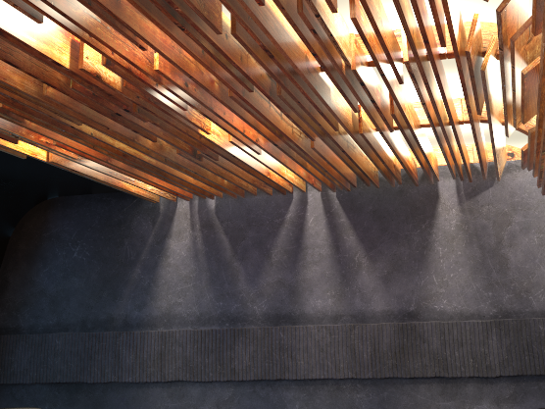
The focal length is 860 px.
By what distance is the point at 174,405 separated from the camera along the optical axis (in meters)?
8.37

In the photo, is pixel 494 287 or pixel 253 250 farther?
pixel 253 250

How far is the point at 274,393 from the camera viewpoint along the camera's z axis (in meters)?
8.15

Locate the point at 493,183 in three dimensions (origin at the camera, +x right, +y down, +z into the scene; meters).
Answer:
(1.98, -0.19, 7.88)

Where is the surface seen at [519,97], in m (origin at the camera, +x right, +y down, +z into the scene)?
(1.38, -0.59, 4.81)

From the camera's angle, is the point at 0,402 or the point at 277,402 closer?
the point at 277,402

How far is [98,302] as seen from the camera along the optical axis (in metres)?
8.72

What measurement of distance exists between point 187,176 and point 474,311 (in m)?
2.74

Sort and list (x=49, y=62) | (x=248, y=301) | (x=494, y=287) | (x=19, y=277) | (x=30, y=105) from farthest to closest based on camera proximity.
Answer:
(x=19, y=277)
(x=248, y=301)
(x=494, y=287)
(x=30, y=105)
(x=49, y=62)

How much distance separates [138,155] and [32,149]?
778mm

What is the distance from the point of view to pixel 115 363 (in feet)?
28.1

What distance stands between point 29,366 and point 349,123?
4.60m

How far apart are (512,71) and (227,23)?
1.45 m

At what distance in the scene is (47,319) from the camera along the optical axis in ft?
29.0

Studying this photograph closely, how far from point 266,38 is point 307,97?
943 mm

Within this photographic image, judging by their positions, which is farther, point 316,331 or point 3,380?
point 3,380

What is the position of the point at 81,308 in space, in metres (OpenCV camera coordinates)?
(-1.86, 0.99, 8.76)

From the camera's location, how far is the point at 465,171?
7959 mm

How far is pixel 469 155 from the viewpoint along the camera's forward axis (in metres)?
7.97

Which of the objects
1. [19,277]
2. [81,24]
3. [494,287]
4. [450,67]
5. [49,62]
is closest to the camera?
[81,24]

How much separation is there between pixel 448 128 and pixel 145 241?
3.60m

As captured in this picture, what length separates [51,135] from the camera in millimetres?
5807

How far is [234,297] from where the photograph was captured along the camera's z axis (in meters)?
8.36
